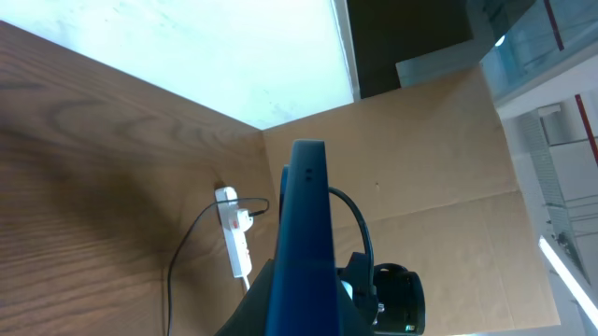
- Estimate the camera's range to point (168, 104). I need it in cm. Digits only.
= 61.7
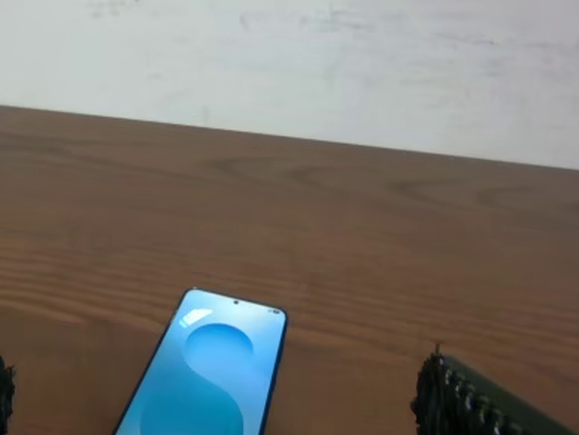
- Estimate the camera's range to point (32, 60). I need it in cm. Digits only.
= 56.3
